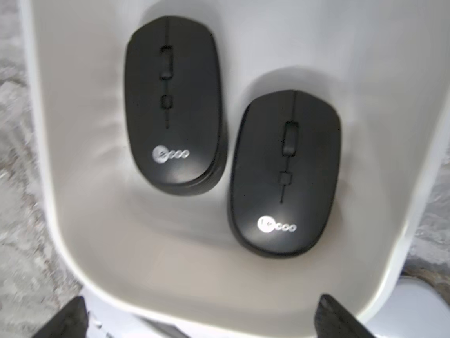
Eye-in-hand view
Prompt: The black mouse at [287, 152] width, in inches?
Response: 2.2 in

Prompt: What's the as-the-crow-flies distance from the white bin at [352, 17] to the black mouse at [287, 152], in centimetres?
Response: 7.8 cm

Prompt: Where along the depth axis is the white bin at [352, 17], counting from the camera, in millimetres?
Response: 143 mm

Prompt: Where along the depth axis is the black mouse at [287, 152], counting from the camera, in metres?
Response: 0.142 m

